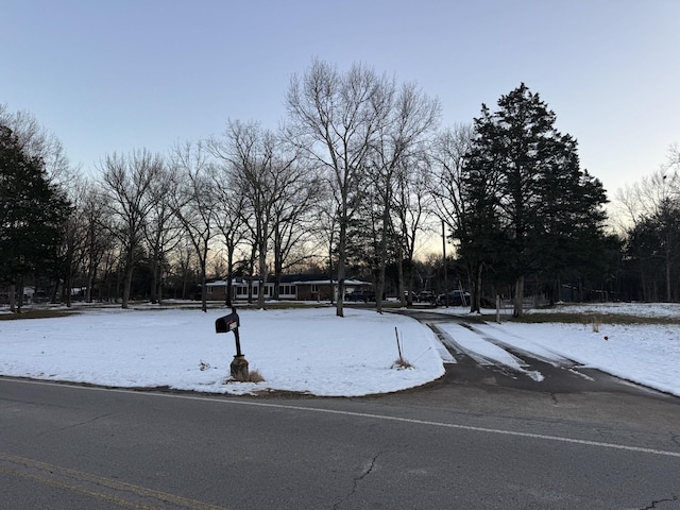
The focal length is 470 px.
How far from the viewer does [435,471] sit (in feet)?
15.0

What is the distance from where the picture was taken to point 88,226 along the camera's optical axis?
171 feet

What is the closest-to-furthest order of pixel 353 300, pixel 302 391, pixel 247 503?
1. pixel 247 503
2. pixel 302 391
3. pixel 353 300

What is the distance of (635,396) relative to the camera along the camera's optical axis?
8.58 m

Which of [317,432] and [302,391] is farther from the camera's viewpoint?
[302,391]

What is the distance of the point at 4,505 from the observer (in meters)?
3.82

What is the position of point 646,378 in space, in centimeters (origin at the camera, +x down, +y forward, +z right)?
(269, 1016, 666)

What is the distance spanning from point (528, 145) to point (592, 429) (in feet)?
85.8

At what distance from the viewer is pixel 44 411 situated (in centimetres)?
725

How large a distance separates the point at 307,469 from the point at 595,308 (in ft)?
129

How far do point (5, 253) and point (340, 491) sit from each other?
34992 mm

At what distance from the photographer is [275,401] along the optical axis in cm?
809

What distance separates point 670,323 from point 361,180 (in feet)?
62.8

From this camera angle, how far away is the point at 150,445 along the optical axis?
5.45 m

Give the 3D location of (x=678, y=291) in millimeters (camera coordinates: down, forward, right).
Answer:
(5865, 74812, 54140)

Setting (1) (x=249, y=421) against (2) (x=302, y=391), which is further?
(2) (x=302, y=391)

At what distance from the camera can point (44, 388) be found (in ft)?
30.9

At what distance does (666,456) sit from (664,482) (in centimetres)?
99

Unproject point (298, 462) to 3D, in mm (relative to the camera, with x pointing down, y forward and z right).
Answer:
(2141, 4820, -433)

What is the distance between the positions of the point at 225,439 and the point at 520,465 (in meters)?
3.35

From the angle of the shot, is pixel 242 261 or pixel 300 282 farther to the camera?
pixel 300 282

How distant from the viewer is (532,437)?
5.75 meters

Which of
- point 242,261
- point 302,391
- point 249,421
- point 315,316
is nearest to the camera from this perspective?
point 249,421
